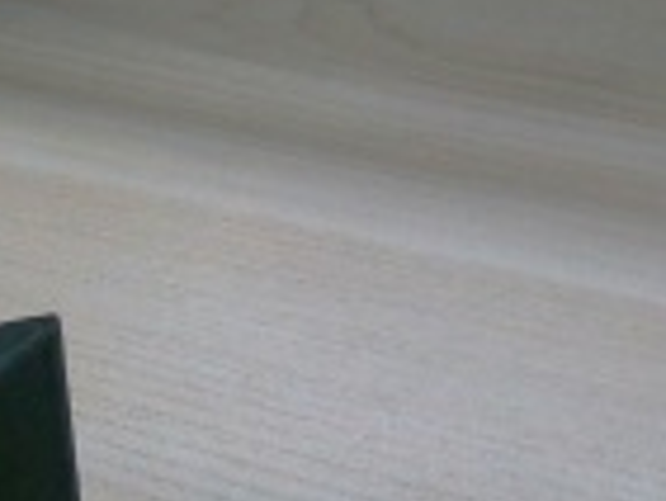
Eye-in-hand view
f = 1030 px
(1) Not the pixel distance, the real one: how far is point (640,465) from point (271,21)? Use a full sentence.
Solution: The vector from point (640,465) to point (271,21) has a length of 17.9 cm.
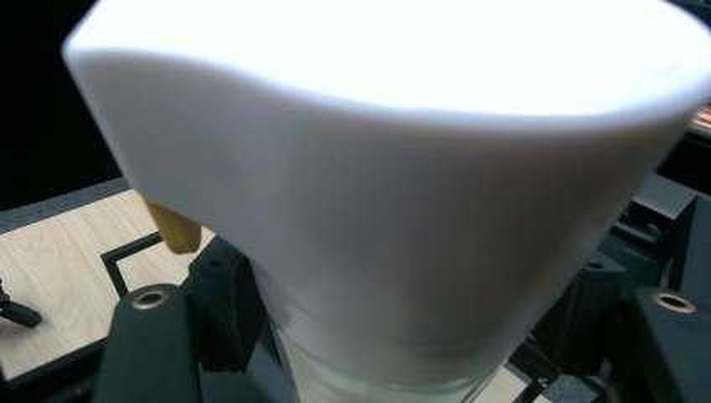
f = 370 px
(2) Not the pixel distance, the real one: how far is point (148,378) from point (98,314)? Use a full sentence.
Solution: The vector from point (148,378) to point (98,314) has a length of 50.8 cm.
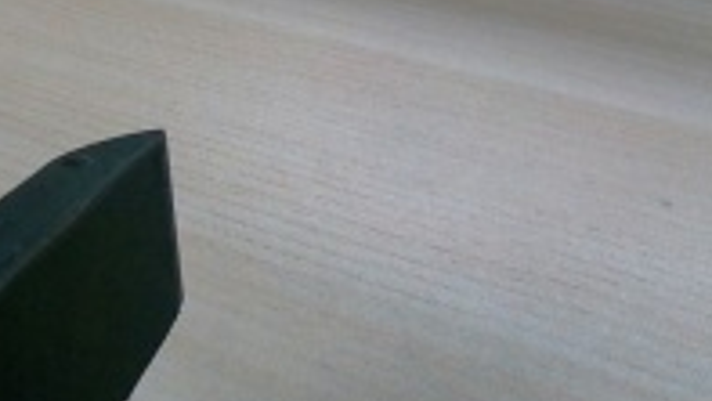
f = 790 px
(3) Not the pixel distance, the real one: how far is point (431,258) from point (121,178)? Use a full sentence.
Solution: The vector from point (431,258) to point (121,178) has a length of 11.2 cm.
